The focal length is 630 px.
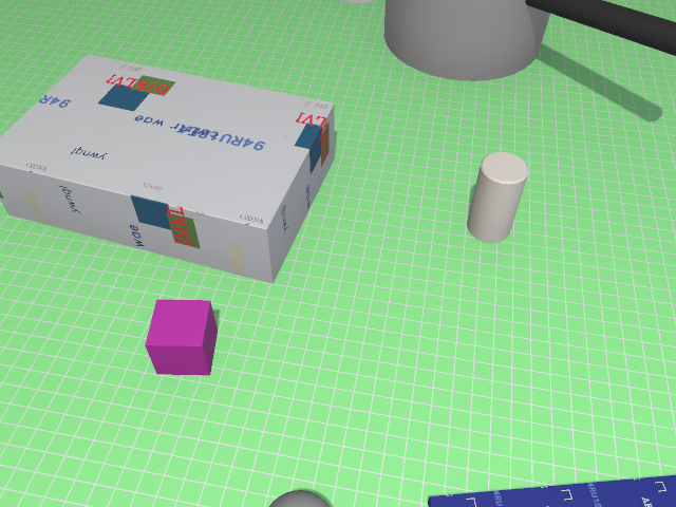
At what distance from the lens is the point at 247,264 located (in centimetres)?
44.7

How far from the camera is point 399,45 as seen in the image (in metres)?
0.63

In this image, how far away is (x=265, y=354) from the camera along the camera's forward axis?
1.368ft

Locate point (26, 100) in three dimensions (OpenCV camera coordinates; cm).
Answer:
(-29.3, -14.4, 59.6)

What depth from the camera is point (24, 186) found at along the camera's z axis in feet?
1.51

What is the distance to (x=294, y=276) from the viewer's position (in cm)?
46.0

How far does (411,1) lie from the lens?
587 mm

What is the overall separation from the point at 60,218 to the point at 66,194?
3.3cm

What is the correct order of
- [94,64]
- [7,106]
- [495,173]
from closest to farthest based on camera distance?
[495,173] → [94,64] → [7,106]

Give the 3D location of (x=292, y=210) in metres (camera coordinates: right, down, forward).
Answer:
(-0.033, -0.031, 0.457)

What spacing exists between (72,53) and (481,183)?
1.484 feet

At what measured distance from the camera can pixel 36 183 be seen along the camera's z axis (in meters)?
0.45

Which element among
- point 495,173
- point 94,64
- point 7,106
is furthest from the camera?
point 7,106

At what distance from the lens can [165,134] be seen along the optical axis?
0.47m

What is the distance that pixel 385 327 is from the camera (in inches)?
16.97

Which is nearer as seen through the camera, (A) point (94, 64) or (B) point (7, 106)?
(A) point (94, 64)

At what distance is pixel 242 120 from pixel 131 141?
0.08 metres

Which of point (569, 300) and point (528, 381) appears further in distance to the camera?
point (569, 300)

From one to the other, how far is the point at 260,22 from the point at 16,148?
0.33m

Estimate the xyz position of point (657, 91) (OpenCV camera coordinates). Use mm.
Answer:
(309, -157, 612)

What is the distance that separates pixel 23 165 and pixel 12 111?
0.17m

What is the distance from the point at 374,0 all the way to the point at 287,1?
99mm

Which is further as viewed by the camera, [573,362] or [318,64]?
[318,64]
